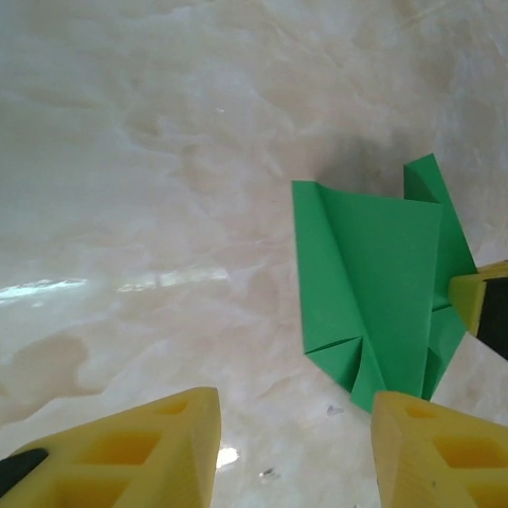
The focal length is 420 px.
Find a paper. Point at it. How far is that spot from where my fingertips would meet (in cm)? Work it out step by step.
Where the fingertips would meet: pixel (297, 409), depth ≈ 9.4 cm
Paper: pixel (379, 258), depth ≈ 23.3 cm
Ahead = object depth − fingertip depth = 23.3 − 9.4 = 13.9 cm
Right of the fingertips ≈ 4.7 cm
Down from the fingertips ≈ -3.4 cm
Straight-line distance = √(ahead² + right² + down²) = √(13.9² + 4.7² + (-3.4)²) = 15.1 cm
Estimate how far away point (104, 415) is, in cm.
16.7
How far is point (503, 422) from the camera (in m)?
0.399
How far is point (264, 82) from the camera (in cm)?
21.8
